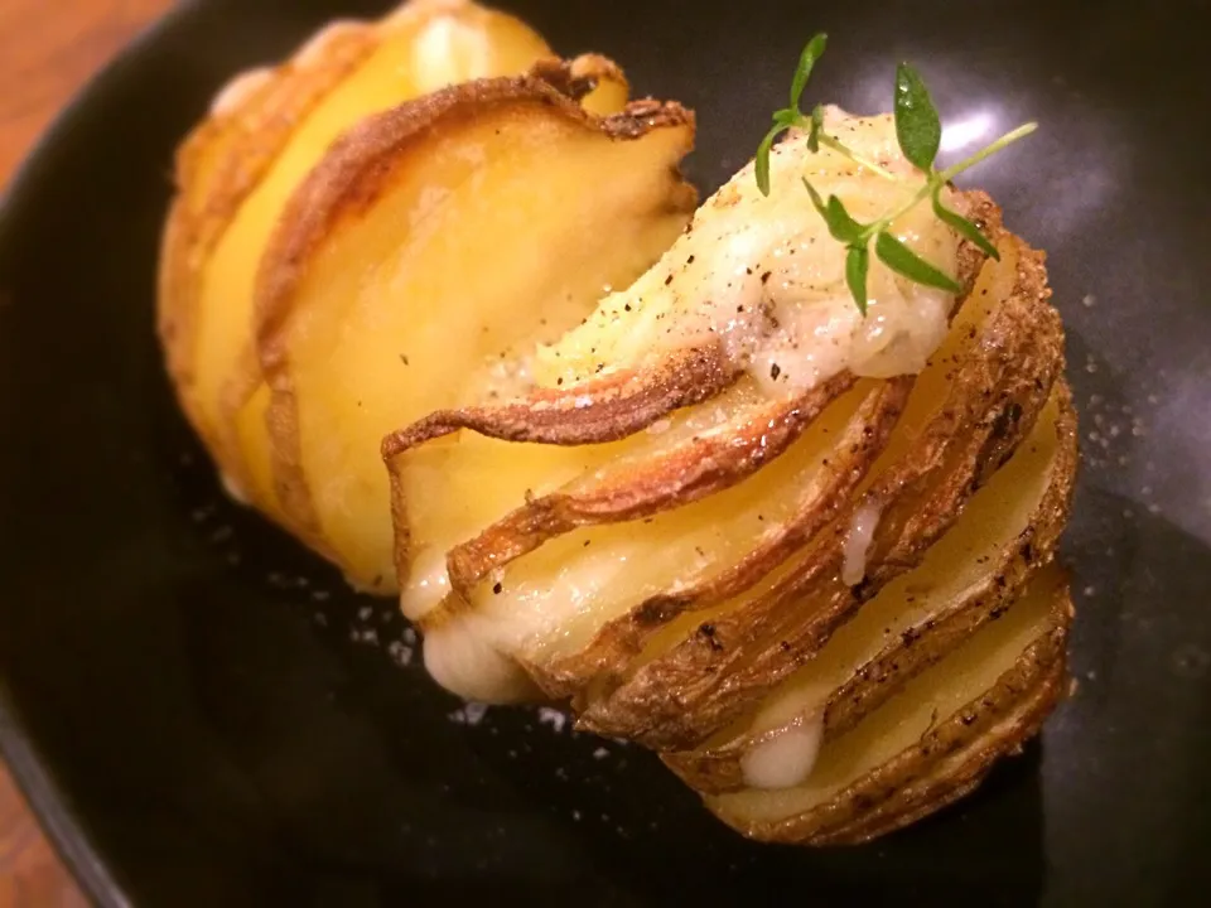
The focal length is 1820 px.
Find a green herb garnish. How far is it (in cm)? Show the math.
Position in the image: (913, 150)
Edges: (800, 57), (959, 289)
Apparent size = sqrt((959 - 800)^2 + (289 - 57)^2) = 281 px
True size: about 2.0 cm
Distance = focal length * true size / apparent size = 1820 * 2.0 / 281 = 13.0 cm
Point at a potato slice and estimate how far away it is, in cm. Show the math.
Position in the image: (447, 276)
Edges: (280, 488), (613, 68)
Apparent size = sqrt((613 - 280)^2 + (488 - 68)^2) = 536 px
True size: about 4.8 cm
Distance = focal length * true size / apparent size = 1820 * 4.8 / 536 = 16.3 cm
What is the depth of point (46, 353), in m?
0.187
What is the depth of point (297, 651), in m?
0.183
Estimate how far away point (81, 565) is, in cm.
18.0
